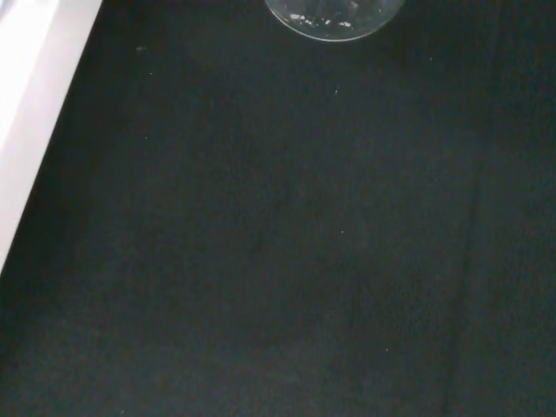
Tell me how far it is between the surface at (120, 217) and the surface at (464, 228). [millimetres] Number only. 177
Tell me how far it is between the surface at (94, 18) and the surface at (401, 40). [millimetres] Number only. 165
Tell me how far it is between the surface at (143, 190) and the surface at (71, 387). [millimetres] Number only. 93
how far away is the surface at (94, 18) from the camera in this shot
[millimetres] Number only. 258
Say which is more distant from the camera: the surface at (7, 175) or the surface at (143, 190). surface at (143, 190)
